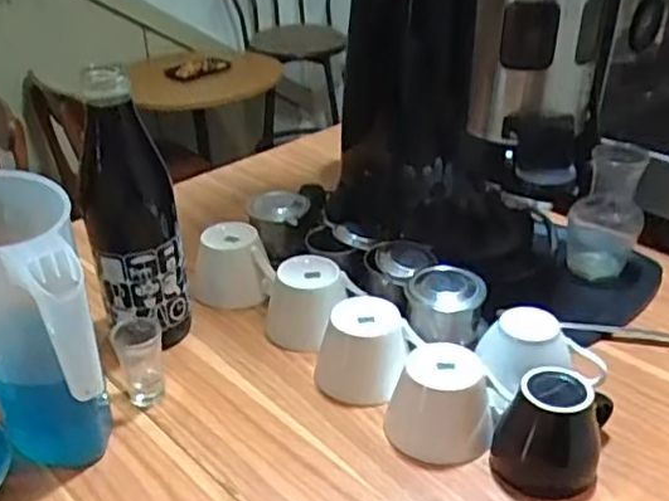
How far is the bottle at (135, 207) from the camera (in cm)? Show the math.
Edge pixels: (113, 66), (166, 348)
Physical size ≈ 26.4 cm
Apparent size = √((166 − 113)² + (348 − 66)²) = 287 px
Focal length ≈ 720 px
Depth = focal length × physical size ÷ apparent size = 720 × 26.4 ÷ 287 = 66.2 cm
